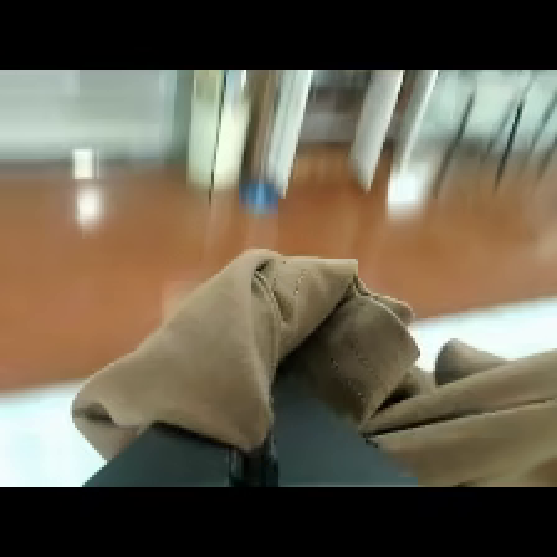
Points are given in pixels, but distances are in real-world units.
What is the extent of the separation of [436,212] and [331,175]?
0.886 feet

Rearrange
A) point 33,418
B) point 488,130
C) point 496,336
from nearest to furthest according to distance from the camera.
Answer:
point 33,418
point 496,336
point 488,130

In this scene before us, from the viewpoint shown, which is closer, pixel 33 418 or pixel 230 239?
pixel 33 418

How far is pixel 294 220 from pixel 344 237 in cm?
11.4

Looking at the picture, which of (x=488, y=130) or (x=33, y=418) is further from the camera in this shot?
(x=488, y=130)

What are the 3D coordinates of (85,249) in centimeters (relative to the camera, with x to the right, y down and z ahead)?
(-31.7, -7.0, 108.9)

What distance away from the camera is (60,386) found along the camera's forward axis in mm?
824

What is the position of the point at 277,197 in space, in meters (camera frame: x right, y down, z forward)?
(0.040, -0.206, 1.358)

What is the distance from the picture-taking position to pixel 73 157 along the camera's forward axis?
1337 mm

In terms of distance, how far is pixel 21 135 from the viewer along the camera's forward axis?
4.350 ft

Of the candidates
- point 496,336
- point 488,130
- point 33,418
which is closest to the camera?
point 33,418

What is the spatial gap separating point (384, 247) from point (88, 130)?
720 mm

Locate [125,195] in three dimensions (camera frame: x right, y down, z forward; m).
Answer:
(-0.282, -0.196, 1.256)

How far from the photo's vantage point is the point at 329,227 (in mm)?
1298

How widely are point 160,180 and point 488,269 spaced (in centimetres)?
74.0

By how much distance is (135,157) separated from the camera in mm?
1384

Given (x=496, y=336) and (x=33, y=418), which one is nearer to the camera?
(x=33, y=418)

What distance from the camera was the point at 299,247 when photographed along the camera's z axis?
121.7 cm

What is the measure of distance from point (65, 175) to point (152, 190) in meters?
0.19

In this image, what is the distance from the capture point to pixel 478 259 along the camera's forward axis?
1.30 metres

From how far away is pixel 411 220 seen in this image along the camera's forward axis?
1.39 metres

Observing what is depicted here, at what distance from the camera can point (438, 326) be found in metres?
1.09

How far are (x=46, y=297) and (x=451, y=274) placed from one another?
79.2 centimetres
